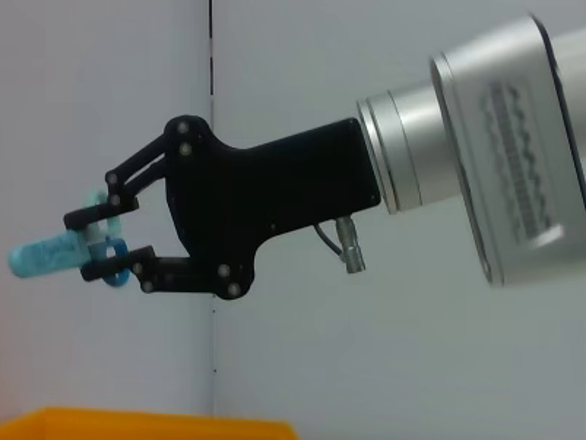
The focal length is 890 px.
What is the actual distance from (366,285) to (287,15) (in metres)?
0.29

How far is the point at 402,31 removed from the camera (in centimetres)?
88.4

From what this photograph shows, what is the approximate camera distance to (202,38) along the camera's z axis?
93.9 cm

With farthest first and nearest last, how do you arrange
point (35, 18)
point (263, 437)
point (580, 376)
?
1. point (580, 376)
2. point (35, 18)
3. point (263, 437)

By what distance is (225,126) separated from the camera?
37.58 inches

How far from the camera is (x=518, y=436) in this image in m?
0.85

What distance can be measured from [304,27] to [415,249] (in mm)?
254

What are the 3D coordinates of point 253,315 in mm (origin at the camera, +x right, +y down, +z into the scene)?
(-42, 101, 944)

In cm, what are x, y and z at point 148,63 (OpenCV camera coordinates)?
(-13.1, -14.1, 81.7)

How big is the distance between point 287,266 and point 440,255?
0.16 m

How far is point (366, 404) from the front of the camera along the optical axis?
902 mm

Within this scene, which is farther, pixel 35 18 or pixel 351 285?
pixel 351 285

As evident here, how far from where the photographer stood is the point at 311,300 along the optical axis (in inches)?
36.26

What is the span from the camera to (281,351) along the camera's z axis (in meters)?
0.93

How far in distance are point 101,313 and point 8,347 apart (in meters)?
0.13

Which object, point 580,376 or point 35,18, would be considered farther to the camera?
point 580,376

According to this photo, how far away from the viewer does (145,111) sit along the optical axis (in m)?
0.81
